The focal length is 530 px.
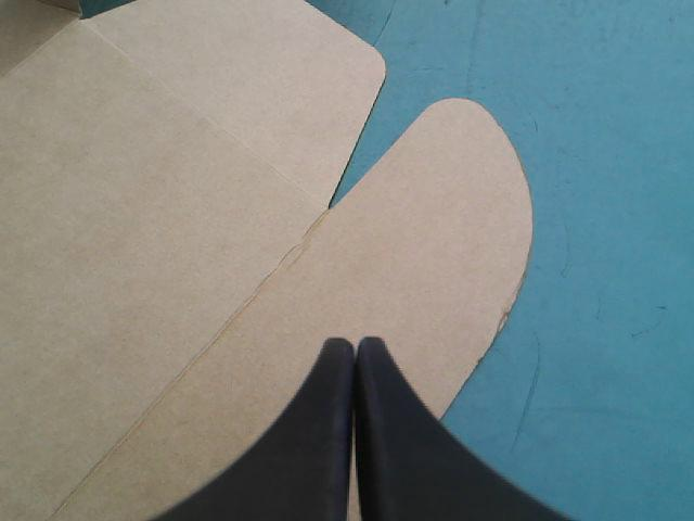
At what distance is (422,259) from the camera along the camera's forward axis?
25.5cm

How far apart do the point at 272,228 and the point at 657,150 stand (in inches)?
7.91

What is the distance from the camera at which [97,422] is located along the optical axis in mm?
224

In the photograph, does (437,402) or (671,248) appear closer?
(437,402)

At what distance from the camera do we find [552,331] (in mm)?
240

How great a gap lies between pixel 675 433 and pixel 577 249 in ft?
0.282

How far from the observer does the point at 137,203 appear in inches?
10.56

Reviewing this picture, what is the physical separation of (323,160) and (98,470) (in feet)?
0.563

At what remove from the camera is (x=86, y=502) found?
0.211 m

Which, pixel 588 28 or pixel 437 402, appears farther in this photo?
pixel 588 28

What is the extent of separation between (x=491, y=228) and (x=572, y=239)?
0.038m

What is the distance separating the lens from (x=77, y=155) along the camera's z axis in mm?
279

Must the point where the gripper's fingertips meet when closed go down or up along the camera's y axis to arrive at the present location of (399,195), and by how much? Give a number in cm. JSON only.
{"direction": "up", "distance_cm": 5.2}

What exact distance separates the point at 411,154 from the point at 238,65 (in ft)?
0.372

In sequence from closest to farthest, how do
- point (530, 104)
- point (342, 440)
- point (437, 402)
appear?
point (342, 440)
point (437, 402)
point (530, 104)

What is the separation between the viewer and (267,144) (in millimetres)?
285

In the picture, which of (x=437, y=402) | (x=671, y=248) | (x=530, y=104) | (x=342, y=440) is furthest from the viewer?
(x=530, y=104)

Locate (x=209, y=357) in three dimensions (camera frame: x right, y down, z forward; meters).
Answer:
(-0.059, 0.053, 0.234)

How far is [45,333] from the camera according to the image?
24.1 centimetres

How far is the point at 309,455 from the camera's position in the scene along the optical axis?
0.243ft

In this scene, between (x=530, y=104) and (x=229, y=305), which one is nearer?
(x=229, y=305)

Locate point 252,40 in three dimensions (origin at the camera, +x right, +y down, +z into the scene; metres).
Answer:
(-0.055, -0.114, 0.316)

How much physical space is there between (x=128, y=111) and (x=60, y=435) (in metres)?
0.165

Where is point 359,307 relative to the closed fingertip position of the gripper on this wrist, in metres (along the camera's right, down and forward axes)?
(0.005, 0.001, 0.122)

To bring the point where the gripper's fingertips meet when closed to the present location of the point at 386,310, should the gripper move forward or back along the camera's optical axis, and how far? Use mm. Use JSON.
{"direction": "forward", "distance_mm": 121}

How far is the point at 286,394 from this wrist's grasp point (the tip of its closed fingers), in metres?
0.113

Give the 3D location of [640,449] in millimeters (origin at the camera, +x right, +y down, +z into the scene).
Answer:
(119, 87, 218)
